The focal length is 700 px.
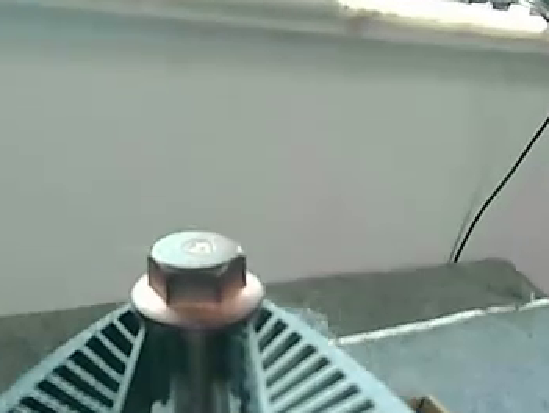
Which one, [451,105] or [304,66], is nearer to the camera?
[304,66]

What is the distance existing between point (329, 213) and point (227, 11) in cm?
23.3

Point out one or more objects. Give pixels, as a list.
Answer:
- copper-coloured hex bolt (197, 274)

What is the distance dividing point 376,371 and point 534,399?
13.1cm

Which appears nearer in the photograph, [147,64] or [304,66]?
[147,64]

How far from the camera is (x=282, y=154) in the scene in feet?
2.027

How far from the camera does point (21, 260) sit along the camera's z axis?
0.520 metres

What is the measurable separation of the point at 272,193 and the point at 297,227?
5.2 cm

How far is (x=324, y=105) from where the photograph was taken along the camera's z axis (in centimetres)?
62.2

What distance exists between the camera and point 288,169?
2.063ft

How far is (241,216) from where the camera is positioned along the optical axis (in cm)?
62.1

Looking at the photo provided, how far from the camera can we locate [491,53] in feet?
2.333

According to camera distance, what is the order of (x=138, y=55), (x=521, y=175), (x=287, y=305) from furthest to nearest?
1. (x=521, y=175)
2. (x=287, y=305)
3. (x=138, y=55)

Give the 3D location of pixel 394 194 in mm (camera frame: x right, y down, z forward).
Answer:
(120, -12, 718)

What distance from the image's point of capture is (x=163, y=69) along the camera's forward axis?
1.715 ft

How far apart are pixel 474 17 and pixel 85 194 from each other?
1.321ft

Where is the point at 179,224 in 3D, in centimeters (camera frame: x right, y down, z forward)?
(-8.0, 1.5, 58.7)

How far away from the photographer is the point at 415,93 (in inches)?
26.59
